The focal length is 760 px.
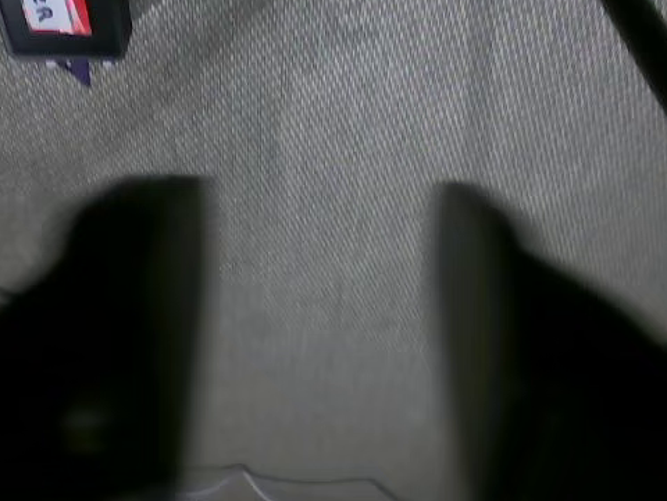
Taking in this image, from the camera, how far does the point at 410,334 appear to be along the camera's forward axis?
3.313 feet

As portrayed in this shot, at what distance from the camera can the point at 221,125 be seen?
30.38 inches

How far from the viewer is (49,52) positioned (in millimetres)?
655

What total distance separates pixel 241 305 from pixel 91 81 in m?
0.342

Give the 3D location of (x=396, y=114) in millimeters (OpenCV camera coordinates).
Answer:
(62, -133, 767)

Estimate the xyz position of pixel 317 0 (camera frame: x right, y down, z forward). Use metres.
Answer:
(-0.015, -0.217, 0.683)

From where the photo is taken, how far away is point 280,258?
0.900 meters

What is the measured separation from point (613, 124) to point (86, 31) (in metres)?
0.518

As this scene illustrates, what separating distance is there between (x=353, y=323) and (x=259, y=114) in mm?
338

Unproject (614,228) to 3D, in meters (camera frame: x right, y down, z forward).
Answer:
(0.326, -0.023, 0.898)

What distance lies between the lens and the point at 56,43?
0.650m

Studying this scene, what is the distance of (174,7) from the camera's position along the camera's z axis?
68.2cm

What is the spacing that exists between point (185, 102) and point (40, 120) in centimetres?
14.7

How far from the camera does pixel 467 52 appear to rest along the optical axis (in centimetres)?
72.4

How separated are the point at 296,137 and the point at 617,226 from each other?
0.395m

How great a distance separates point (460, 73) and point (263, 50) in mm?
187

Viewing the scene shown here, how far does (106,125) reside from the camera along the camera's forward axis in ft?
2.516

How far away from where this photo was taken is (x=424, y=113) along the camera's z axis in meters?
0.768
